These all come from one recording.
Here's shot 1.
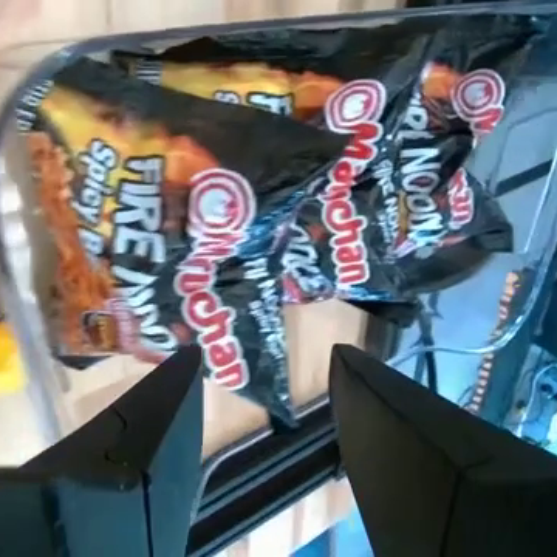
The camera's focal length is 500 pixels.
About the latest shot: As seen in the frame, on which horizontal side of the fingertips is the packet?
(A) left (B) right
(A)
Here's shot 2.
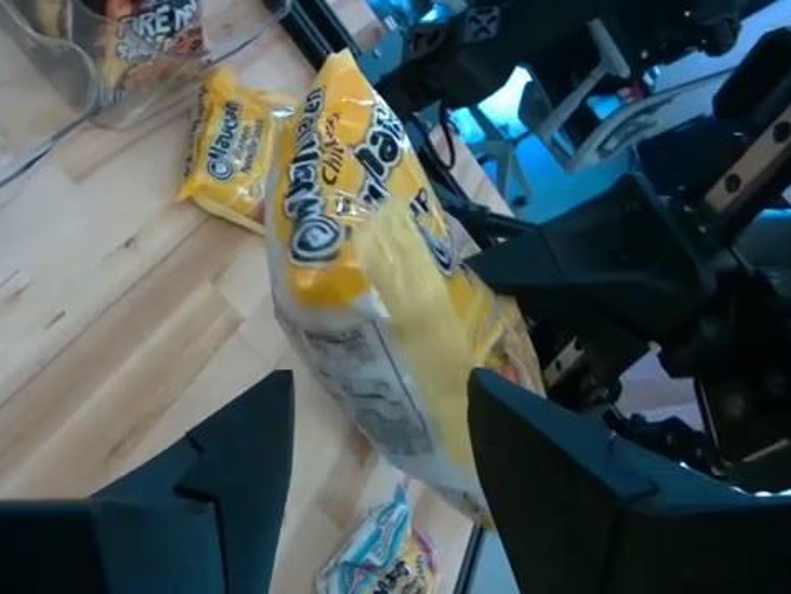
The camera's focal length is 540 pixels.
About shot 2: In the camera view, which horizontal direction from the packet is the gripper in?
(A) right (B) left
(A)
